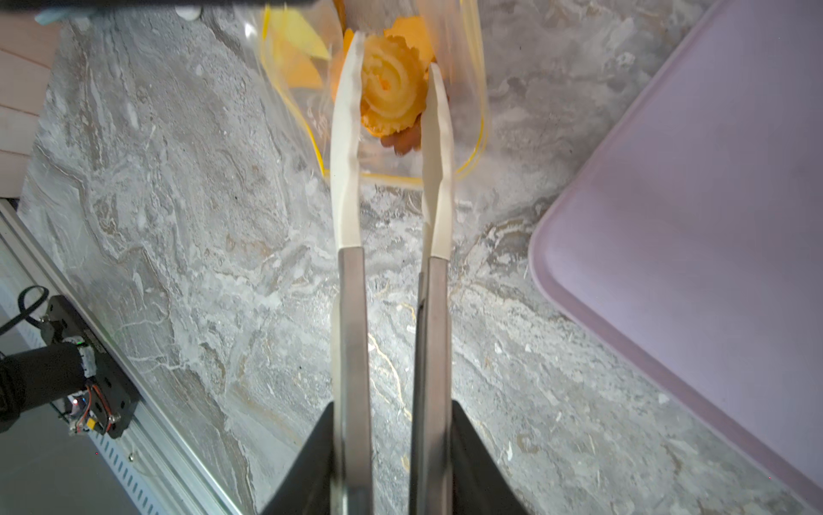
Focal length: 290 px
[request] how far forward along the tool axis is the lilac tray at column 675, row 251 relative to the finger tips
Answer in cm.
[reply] about 9.0 cm
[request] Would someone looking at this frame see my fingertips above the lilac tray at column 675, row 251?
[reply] no
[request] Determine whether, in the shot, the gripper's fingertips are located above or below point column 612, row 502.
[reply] above
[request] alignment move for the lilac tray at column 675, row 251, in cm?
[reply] right by 15.8 cm, up by 1.5 cm
